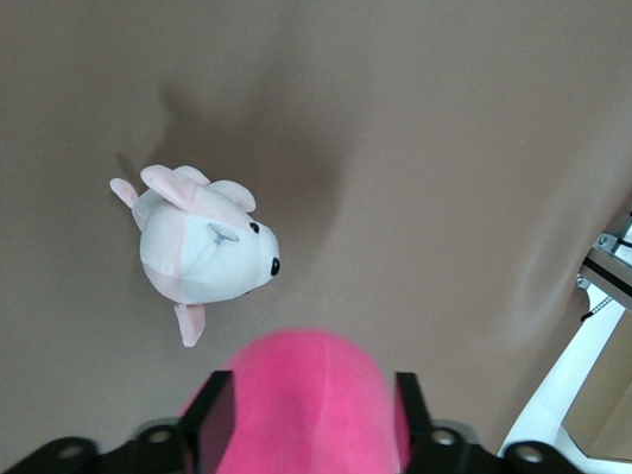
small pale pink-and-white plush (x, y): x=204, y=248
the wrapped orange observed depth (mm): no wrapped orange in view
